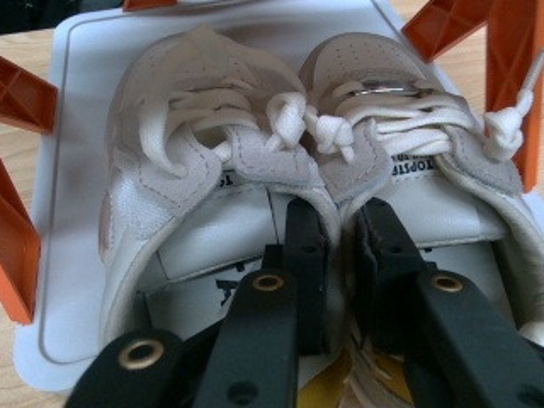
**Question:** distance camera point <123, 252>
Answer in centimetres. Roughly is fine. Just the number.
**Answer:** 9

**Question:** is point <198, 179> behind point <521, 28> depth-wise
True or false?
**Answer:** False

**Question:** Is the camera more than 40 centimeters away from point <45, 189>? True or false?
**Answer:** False

**Question:** Along the viewing direction, how far away is point <65, 56>? Answer in centimetres. Roughly is fine. Just the number.
**Answer:** 26

**Question:** Say the depth of point <339, 230>. Answer in centimetres. Roughly is fine. Just the number.
**Answer:** 9

**Question:** I want to know how far point <4, 92> is from the camera. Answer in centimetres. Roughly is fine. Just the number.
**Answer:** 18

**Question:** how far point <339, 230> from point <123, 252>
Answer in centimetres. Roughly is fine. Just the number.
**Answer:** 5

